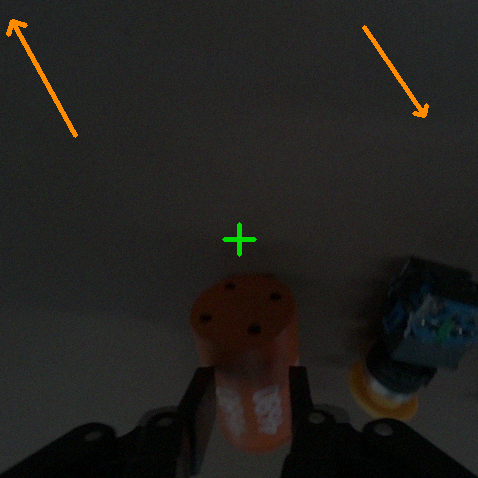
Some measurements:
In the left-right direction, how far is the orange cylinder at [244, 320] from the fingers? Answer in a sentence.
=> With respect to the gripper tips, the lateral displacement of the orange cylinder at [244, 320] is 0.1 inches to the left.
